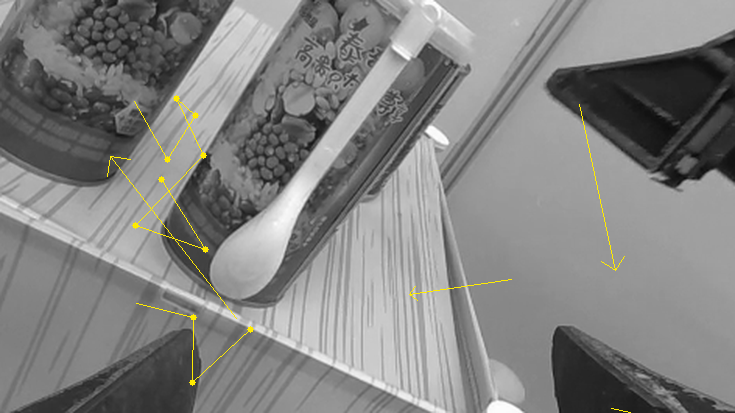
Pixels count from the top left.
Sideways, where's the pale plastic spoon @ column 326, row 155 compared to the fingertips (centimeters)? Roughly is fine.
2 to the left
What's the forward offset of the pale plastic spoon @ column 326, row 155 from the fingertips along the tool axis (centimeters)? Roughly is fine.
10
